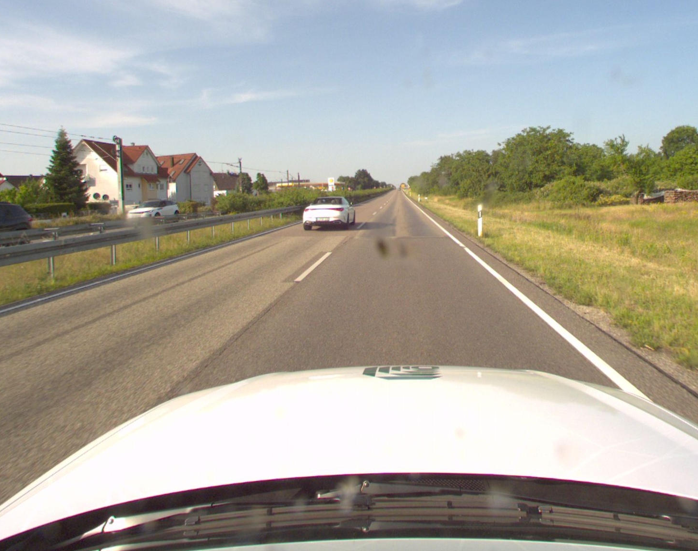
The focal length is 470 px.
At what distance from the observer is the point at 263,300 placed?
23.0 ft

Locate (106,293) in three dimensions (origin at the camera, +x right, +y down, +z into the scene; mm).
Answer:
(-3832, 215, 8069)

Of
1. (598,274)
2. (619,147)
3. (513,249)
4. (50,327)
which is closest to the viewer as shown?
(50,327)

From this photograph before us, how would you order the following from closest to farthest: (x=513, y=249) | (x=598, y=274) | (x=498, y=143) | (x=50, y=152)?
(x=598, y=274) < (x=513, y=249) < (x=50, y=152) < (x=498, y=143)

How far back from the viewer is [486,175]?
55713 millimetres

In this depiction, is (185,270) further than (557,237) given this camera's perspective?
No

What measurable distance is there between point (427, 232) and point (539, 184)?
50236 millimetres

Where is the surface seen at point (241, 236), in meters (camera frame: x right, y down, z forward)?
(-3.98, -1.54, 18.05)

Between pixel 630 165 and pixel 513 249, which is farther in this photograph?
pixel 630 165

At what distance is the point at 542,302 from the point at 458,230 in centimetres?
1266

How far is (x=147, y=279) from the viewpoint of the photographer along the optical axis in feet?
30.4

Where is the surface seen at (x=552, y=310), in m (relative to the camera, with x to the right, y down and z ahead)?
(2.63, 0.44, 5.95)

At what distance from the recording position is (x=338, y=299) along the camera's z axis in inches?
273

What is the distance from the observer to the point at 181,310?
6677mm

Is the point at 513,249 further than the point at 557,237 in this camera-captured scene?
No

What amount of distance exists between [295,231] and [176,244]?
18.0 feet

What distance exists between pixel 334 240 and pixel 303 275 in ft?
20.4

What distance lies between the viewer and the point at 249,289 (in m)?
7.97

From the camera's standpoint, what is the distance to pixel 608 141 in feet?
137

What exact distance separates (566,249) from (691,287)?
5.11 metres

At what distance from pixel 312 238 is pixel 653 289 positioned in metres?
11.0

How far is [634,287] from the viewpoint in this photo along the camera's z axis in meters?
7.28

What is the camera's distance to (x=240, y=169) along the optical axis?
7017 centimetres
